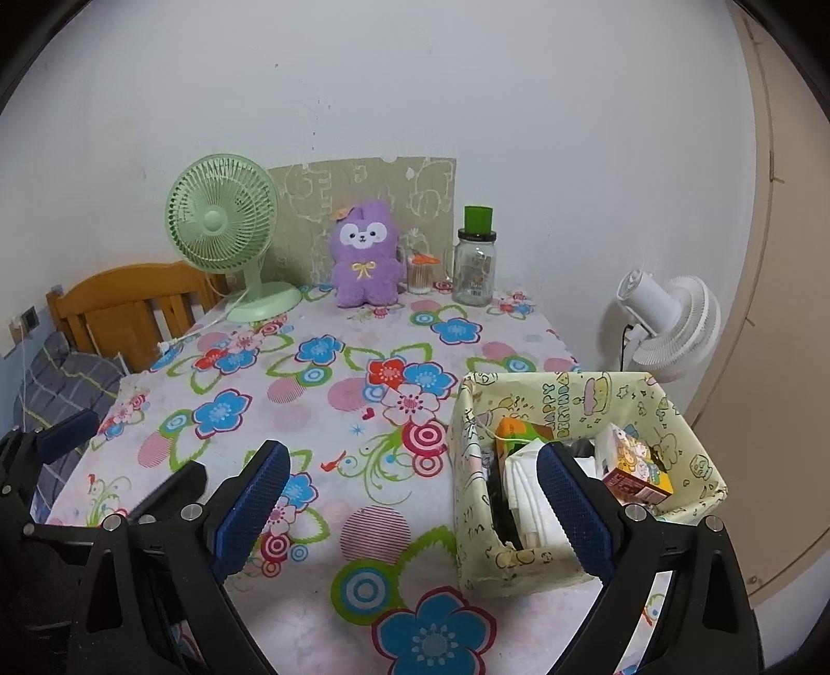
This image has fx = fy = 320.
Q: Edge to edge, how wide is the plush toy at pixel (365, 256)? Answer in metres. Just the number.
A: 0.128
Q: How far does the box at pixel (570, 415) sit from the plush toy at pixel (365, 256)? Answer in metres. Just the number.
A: 0.454
